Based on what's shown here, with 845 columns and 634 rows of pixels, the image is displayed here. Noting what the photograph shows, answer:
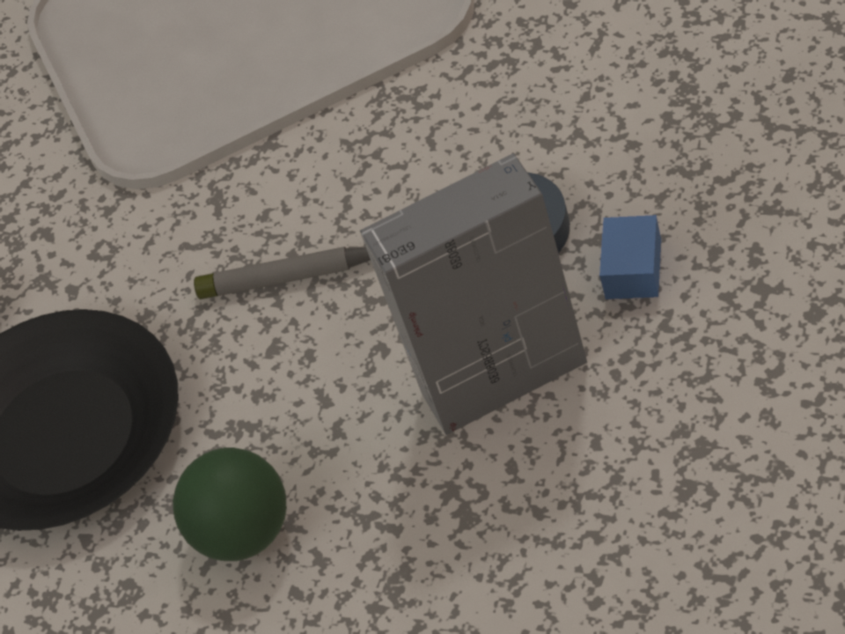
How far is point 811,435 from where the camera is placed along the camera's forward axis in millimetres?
1311

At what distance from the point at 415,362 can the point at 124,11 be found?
44.9cm

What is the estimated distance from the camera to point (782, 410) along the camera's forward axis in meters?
1.32

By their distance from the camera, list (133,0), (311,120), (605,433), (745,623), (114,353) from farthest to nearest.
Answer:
(133,0)
(311,120)
(114,353)
(605,433)
(745,623)

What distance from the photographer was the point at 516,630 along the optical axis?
1277mm

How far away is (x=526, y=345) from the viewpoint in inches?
52.52

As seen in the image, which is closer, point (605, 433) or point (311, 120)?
point (605, 433)

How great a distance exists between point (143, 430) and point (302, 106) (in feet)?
0.87

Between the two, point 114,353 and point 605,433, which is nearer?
point 605,433

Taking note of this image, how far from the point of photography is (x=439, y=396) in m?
1.33

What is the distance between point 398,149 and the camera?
4.939 ft

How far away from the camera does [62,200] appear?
1.54m

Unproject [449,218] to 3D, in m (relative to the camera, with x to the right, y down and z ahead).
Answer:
(0.015, -0.054, 1.245)

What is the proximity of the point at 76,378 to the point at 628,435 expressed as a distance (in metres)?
0.36

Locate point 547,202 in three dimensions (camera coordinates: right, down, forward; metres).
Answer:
(0.079, -0.072, 1.428)

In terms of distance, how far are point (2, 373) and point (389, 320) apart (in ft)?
0.83

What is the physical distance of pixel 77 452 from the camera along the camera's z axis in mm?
1410
